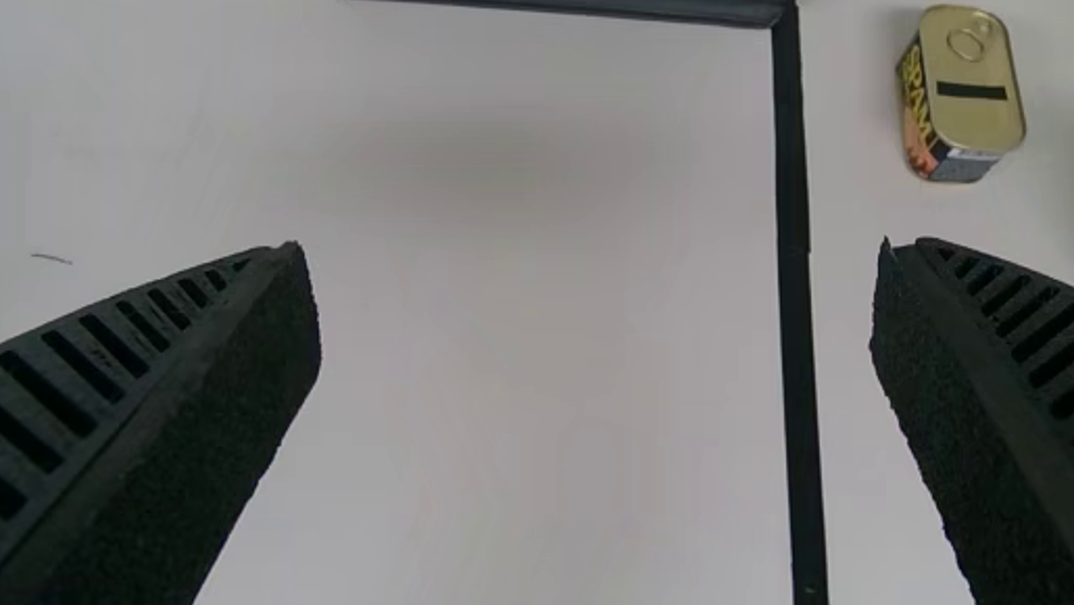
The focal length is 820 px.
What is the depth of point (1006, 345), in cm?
8.9
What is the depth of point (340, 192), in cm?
46.9
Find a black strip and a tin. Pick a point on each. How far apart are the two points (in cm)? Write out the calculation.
Black strip: at (789, 117), depth: about 51.2 cm
Tin: at (956, 71), depth: about 48.1 cm
Offset across the image: about 9.7 cm
Depth offset = 51.2 - 48.1 = 3.1 cm
Straight-line distance = sqrt(offset across the image^2 + depth offset^2) = sqrt(9.7^2 + 3.1^2) = 10.2 cm
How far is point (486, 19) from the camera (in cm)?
52.7
